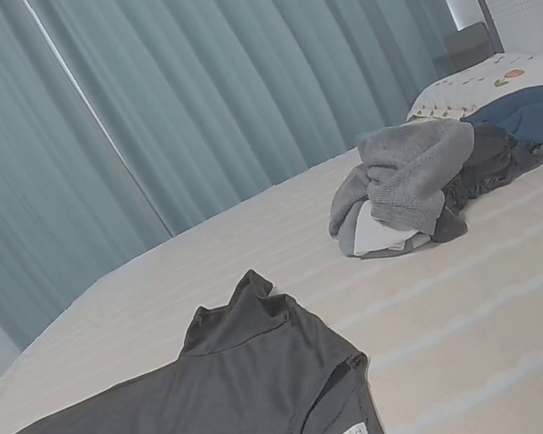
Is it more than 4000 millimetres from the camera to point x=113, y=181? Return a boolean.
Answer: False
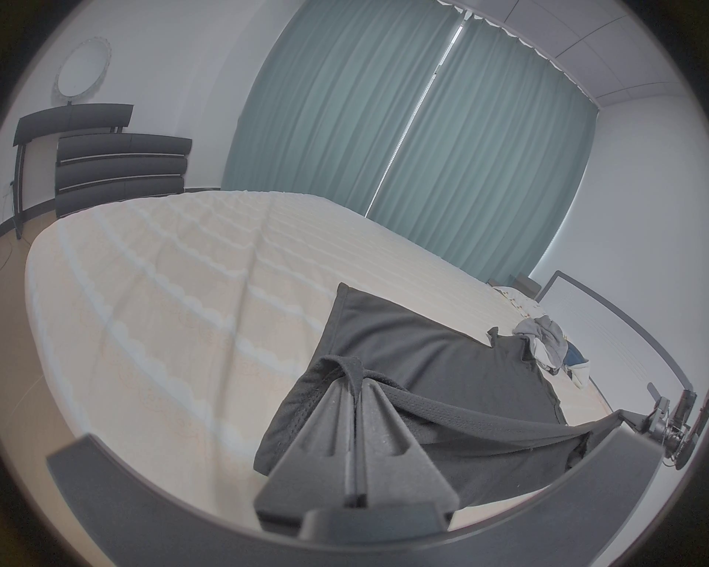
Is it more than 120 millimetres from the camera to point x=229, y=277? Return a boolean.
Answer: True
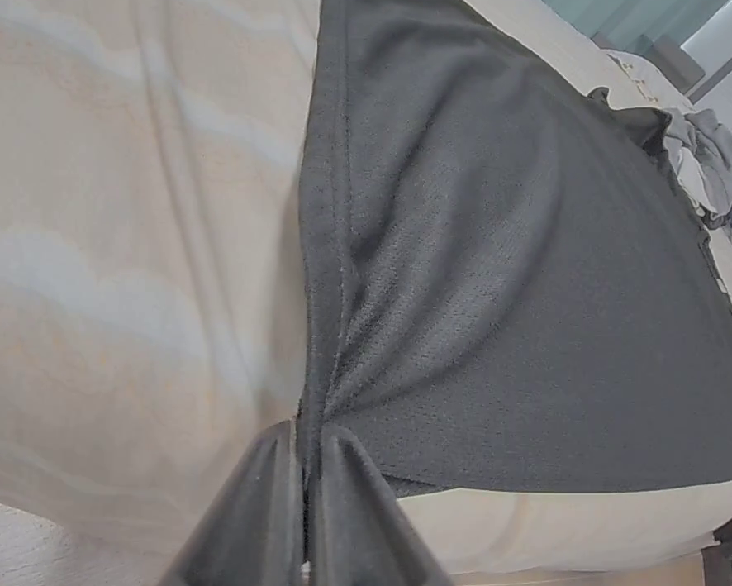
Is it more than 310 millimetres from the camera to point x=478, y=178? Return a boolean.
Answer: False
